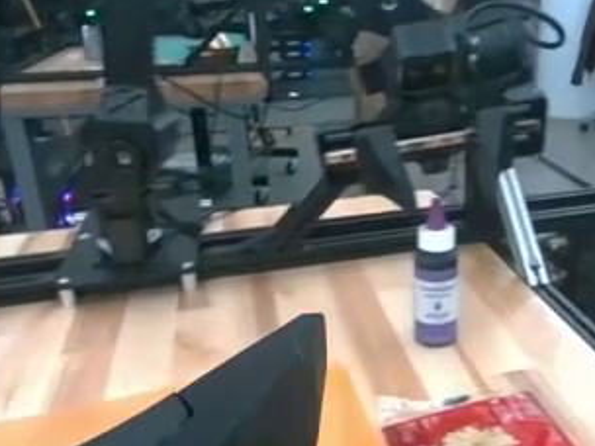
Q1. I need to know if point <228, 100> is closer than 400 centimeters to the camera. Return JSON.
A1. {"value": true}

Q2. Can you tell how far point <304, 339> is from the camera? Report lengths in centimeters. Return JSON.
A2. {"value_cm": 9.2}

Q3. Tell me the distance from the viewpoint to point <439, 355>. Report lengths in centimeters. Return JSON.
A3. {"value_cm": 48.4}

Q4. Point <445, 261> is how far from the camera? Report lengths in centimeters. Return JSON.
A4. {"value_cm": 47.0}

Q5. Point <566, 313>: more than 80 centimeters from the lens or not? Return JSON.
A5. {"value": false}

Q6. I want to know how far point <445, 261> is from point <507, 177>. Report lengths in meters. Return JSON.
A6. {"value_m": 0.193}

